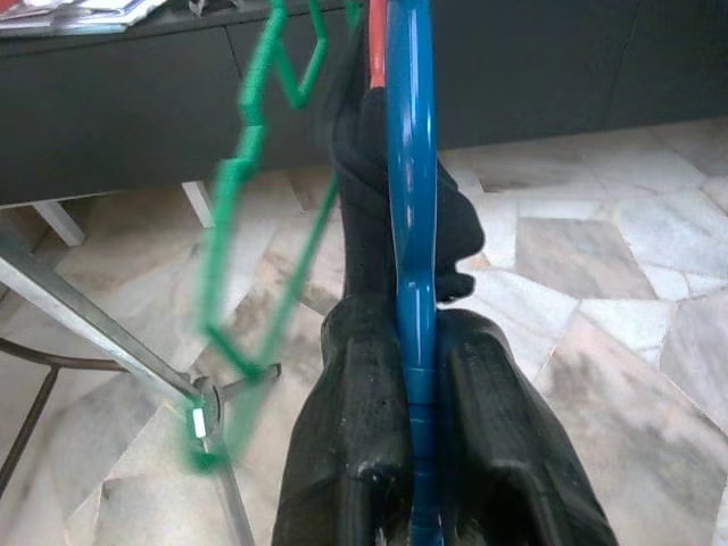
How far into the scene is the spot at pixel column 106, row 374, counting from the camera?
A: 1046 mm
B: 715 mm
A
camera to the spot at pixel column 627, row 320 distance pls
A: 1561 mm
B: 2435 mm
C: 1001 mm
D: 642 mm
C
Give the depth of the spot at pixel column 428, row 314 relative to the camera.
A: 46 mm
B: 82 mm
B
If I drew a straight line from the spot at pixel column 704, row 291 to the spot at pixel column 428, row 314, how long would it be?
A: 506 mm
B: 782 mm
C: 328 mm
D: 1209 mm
D
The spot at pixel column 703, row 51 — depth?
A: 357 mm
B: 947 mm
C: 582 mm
B
